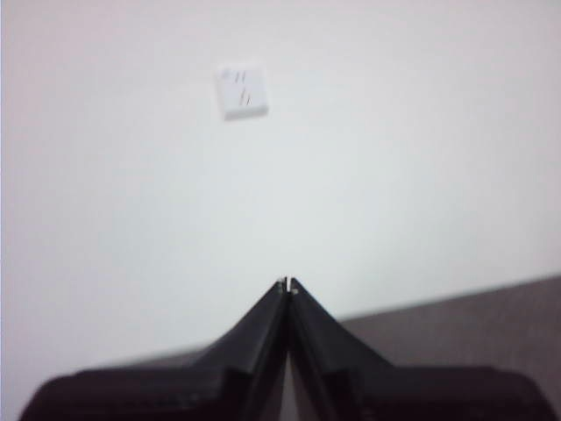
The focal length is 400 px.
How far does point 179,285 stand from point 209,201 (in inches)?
7.07

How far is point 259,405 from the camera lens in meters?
0.084

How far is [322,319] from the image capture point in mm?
100

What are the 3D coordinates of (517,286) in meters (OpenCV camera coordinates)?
(0.518, 0.169, 0.900)

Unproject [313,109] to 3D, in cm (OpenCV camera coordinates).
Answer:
(5.1, -20.0, 77.9)

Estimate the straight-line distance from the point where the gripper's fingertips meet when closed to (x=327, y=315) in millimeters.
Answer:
34

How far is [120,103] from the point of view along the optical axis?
73.1 centimetres

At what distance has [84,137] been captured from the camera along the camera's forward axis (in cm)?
72.9

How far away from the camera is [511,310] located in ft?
2.645

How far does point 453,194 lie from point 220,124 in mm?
502

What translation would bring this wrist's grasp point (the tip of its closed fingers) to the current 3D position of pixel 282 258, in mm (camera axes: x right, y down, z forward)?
(-9, 69, 678)

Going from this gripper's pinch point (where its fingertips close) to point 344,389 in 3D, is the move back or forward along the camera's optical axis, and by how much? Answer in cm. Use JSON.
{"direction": "back", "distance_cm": 7.4}

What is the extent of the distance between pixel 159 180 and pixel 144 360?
362mm

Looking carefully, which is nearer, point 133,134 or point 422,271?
point 133,134

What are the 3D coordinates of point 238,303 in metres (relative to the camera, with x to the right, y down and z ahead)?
(-0.099, 0.188, 0.816)

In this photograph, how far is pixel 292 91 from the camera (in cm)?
77.0

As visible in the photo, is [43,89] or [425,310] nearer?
[43,89]

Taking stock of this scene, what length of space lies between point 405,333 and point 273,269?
0.285 meters

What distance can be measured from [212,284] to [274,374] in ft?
2.362

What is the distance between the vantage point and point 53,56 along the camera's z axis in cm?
71.0

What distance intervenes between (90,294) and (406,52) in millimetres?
776

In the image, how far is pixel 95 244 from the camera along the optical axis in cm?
75.7

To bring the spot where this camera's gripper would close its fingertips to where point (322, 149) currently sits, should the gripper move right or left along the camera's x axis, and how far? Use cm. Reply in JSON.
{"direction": "right", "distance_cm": 7.0}

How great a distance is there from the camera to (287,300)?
11.4cm
